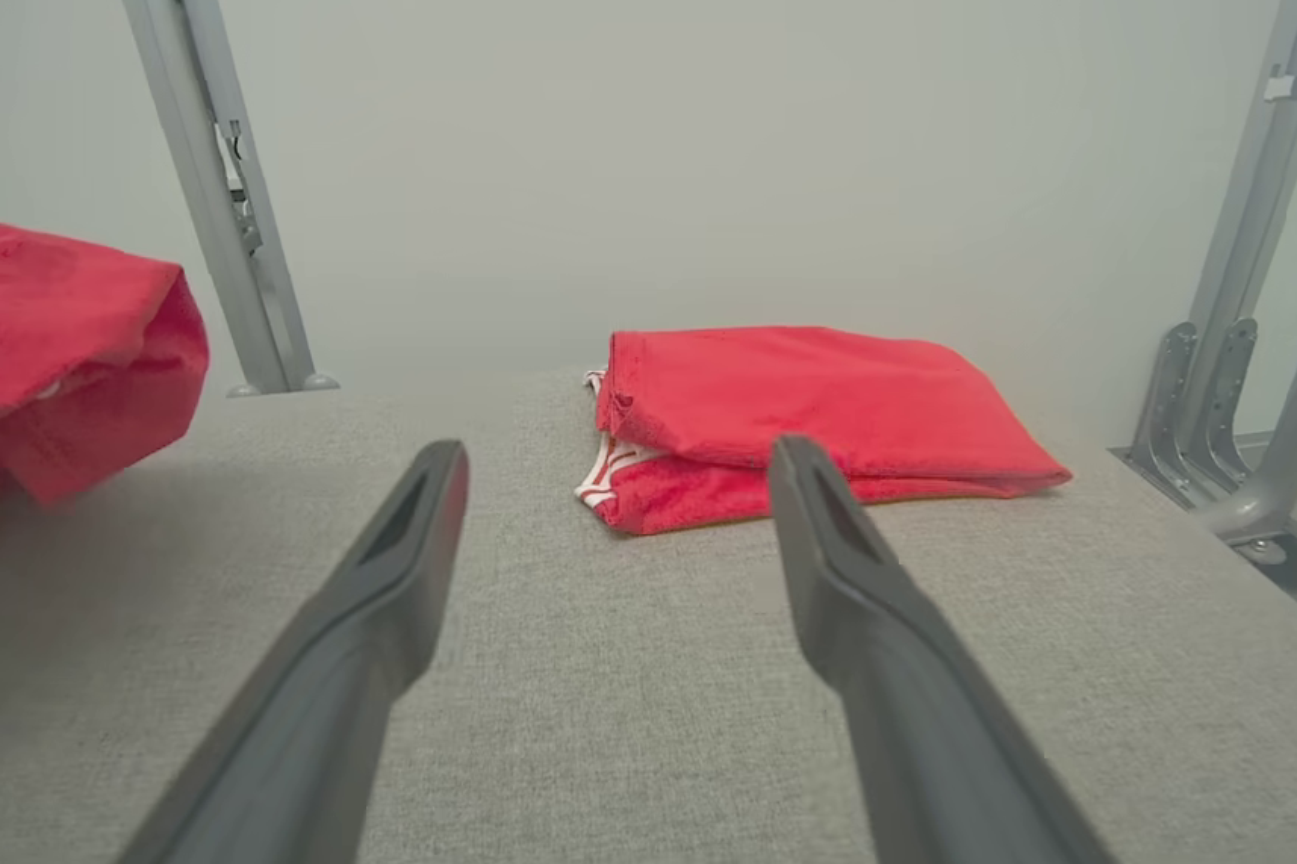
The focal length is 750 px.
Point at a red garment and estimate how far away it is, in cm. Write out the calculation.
Position in the image: (706, 392)
Edge pixels: (602, 433), (1017, 420)
Apparent span = √((1017 - 602)² + (433 - 420)²) = 415 px
Real span ≈ 19.9 cm
Distance = focal length × real span / apparent span = 750 × 19.9 / 415 = 36.0 cm
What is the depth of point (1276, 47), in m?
0.673
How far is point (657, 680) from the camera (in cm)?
24.4
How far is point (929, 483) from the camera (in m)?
0.329
